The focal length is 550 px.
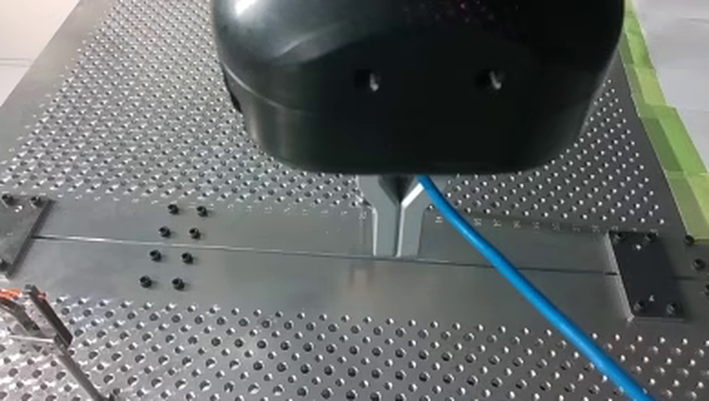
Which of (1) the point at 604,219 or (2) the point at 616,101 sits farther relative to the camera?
(2) the point at 616,101

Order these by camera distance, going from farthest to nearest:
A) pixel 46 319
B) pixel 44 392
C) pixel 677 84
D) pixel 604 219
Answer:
pixel 677 84 > pixel 604 219 > pixel 44 392 > pixel 46 319

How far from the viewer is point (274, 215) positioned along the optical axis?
57.6 centimetres

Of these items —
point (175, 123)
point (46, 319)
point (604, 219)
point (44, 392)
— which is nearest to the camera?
point (46, 319)

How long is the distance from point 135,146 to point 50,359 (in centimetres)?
26.4

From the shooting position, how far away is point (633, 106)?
0.70 meters

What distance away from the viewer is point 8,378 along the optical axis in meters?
0.45

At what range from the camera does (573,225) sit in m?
0.57

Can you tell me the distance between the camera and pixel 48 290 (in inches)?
20.11

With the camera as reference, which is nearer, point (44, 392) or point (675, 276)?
point (44, 392)

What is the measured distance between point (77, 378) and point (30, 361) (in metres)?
0.09

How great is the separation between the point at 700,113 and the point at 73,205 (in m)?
0.75

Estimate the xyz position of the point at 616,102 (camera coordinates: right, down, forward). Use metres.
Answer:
(0.332, -0.123, 0.708)

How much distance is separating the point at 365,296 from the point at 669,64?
0.57 m

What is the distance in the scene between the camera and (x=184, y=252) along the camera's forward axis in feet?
1.78

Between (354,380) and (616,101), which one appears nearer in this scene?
(354,380)

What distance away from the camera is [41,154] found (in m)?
0.63

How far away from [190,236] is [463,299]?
275 millimetres

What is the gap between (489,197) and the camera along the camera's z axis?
59.8cm

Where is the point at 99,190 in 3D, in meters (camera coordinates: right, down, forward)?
(-0.273, -0.011, 0.595)

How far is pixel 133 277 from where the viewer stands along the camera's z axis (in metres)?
0.52

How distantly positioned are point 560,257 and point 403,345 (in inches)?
7.36

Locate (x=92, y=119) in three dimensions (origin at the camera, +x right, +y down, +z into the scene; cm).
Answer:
(-31.6, -9.7, 67.2)
